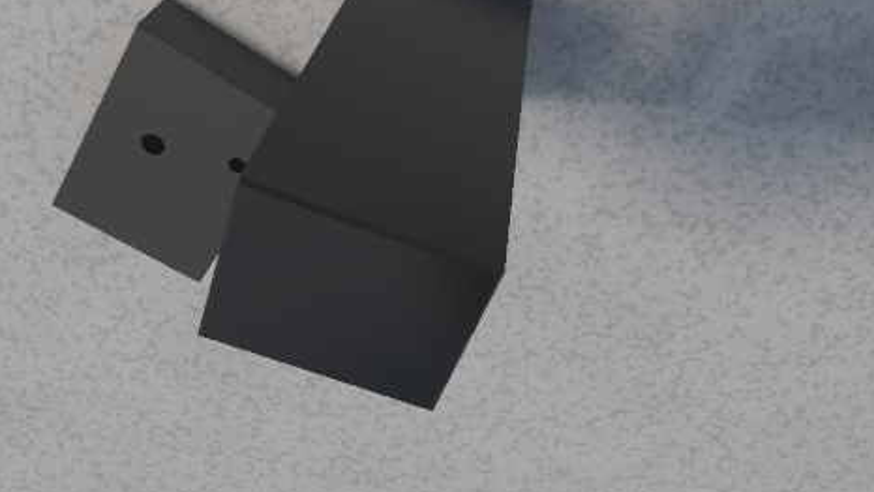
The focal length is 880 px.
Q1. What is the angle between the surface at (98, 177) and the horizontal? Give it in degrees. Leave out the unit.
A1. 0

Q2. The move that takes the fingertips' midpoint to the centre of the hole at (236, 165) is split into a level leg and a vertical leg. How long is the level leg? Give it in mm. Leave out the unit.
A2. 69

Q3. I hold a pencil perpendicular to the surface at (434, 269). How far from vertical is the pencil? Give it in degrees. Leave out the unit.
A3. 0

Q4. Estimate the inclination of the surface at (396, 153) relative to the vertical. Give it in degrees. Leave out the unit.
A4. 0

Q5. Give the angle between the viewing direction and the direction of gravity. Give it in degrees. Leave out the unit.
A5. 36

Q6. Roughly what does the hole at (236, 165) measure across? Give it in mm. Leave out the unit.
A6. 4

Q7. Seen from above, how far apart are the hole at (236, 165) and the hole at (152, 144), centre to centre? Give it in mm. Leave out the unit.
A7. 21

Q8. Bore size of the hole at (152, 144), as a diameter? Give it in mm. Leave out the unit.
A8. 6

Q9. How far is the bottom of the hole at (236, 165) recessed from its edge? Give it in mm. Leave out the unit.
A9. 6

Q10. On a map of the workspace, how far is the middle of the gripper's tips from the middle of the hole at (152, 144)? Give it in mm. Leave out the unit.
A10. 89

